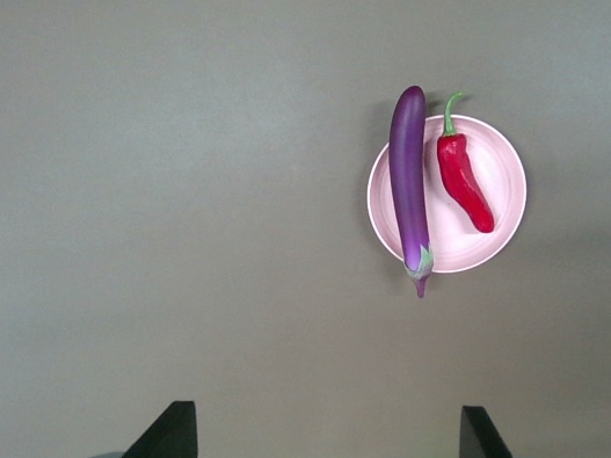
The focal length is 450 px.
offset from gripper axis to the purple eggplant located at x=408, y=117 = right 6.8 cm, up 19.5 cm
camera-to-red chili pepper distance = 54.9 cm
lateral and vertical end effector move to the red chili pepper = right 13.6 cm, up 12.5 cm
